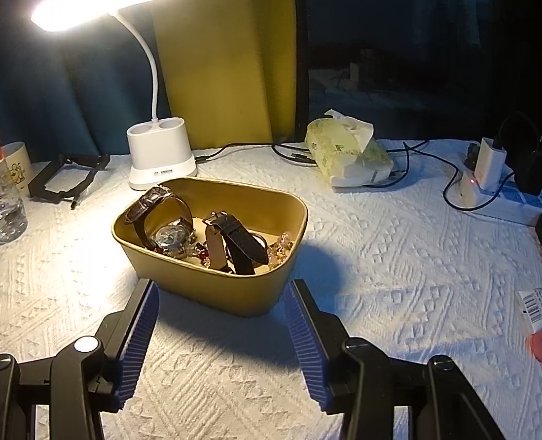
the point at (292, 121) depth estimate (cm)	50.6
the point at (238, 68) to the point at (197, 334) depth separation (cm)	19.1
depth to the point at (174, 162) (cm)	43.5
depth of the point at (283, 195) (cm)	28.2
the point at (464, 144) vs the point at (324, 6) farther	point at (464, 144)
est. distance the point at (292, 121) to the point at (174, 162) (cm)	21.4
